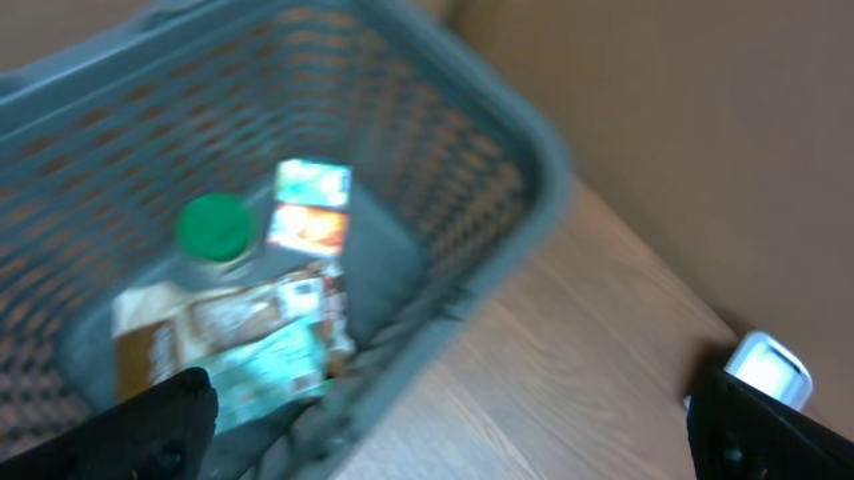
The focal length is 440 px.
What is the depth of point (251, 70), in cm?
38.3
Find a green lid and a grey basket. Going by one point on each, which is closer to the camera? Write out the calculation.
Green lid: pixel (215, 226), depth: about 41.4 cm
Grey basket: pixel (152, 119), depth: about 34.0 cm
Compare the depths: 34.0 < 41.4
Closer to the camera: grey basket
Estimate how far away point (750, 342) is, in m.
0.564
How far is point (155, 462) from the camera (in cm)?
7.8
